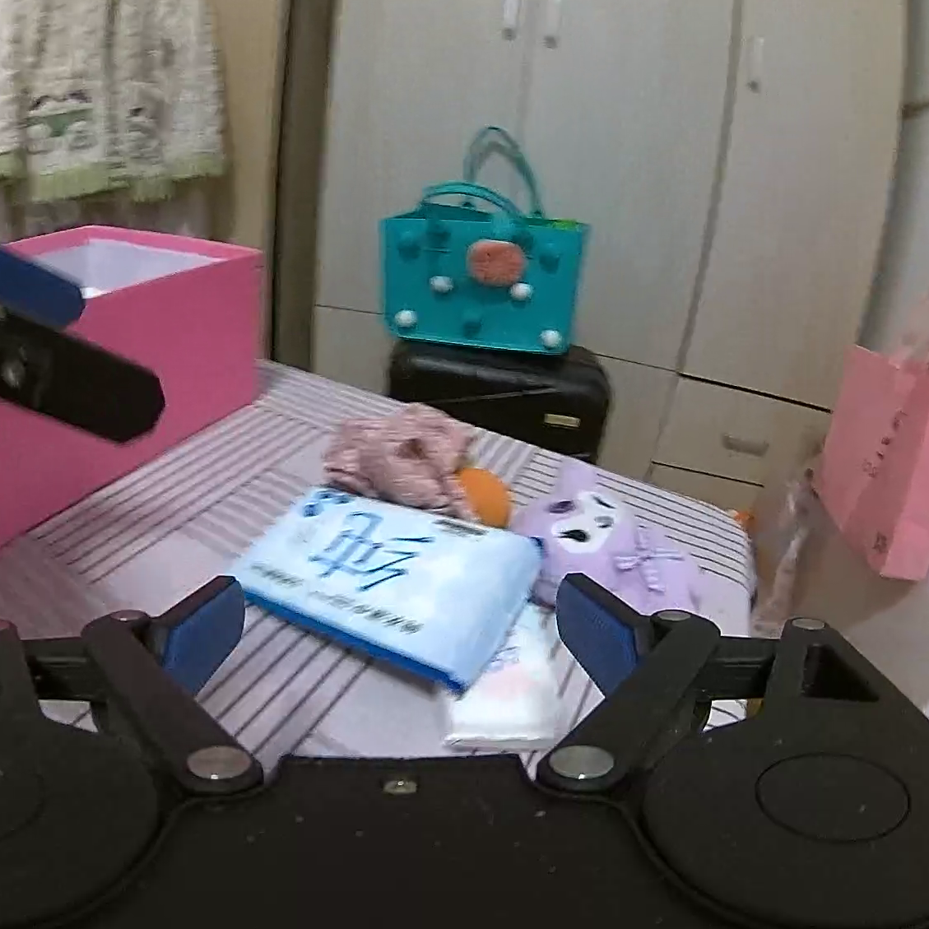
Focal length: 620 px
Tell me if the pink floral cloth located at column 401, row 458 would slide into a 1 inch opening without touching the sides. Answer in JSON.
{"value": false}
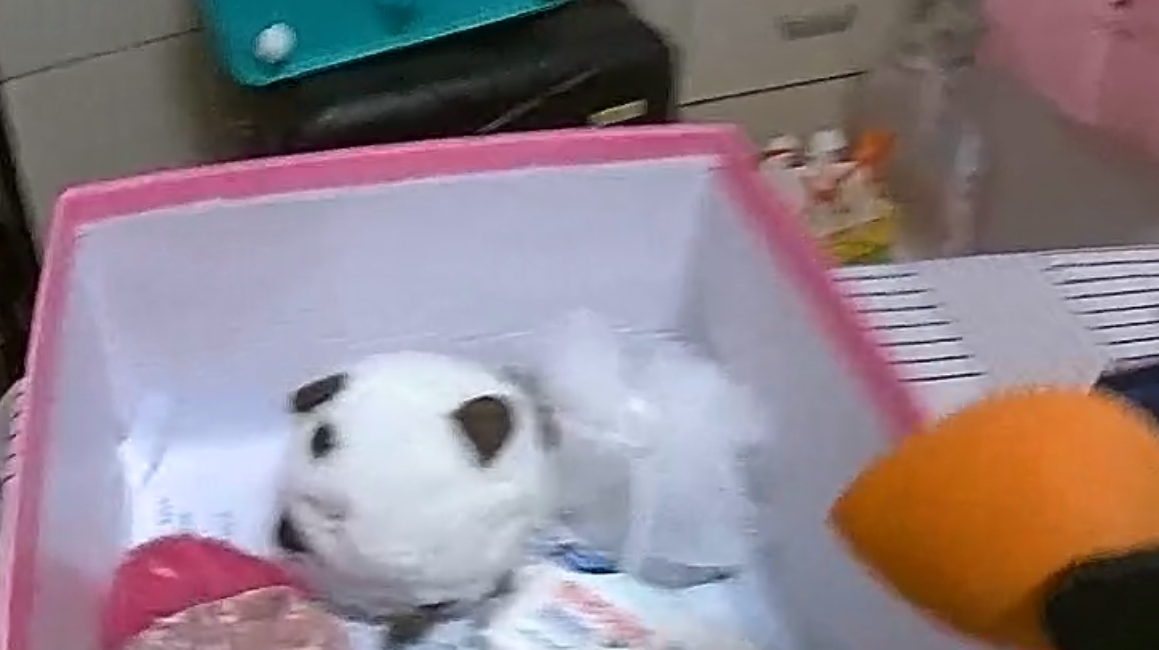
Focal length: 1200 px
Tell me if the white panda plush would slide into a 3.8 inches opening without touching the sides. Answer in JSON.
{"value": true}
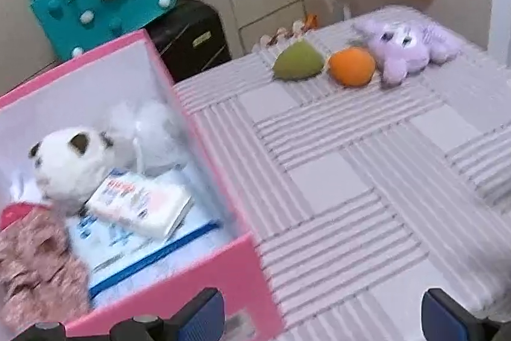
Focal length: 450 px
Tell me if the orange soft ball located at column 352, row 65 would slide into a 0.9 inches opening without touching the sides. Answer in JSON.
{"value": false}
